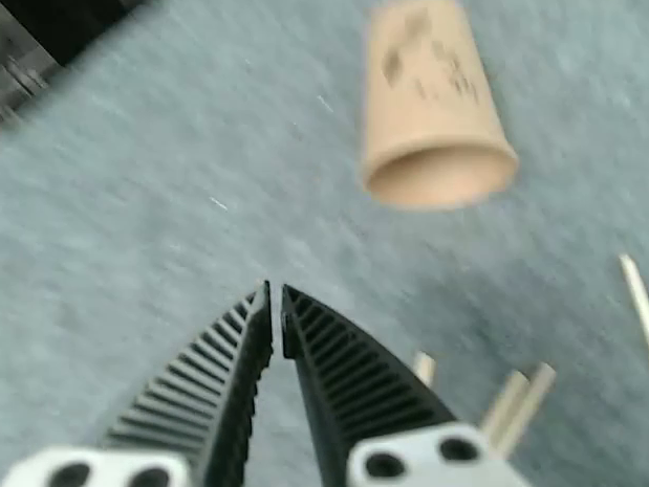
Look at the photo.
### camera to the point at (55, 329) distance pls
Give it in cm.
28.1 cm

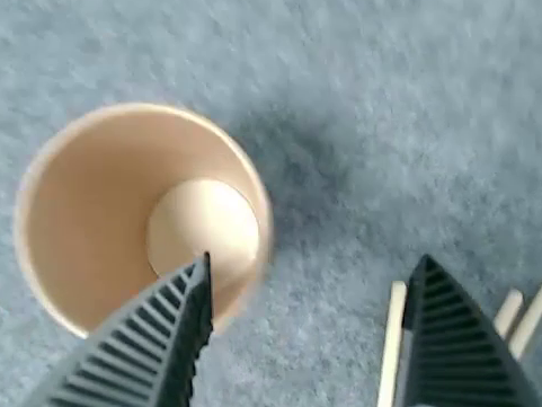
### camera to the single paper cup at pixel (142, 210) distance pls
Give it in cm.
22.7 cm

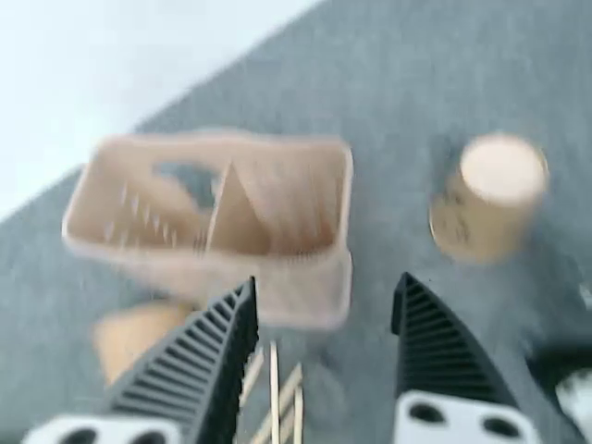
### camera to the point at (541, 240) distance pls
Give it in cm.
34.3 cm

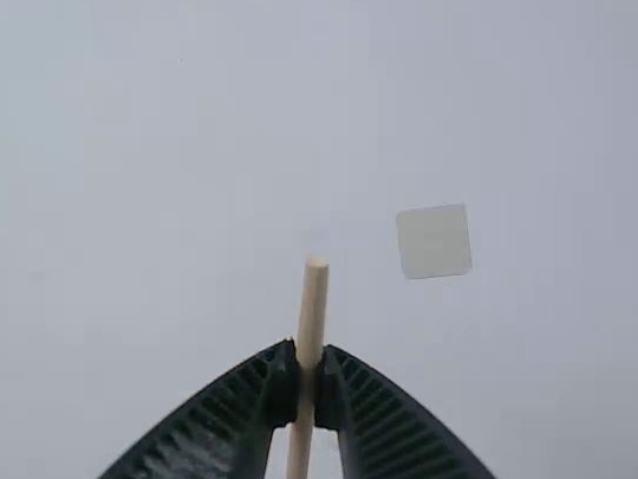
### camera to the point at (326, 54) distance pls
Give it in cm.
44.3 cm

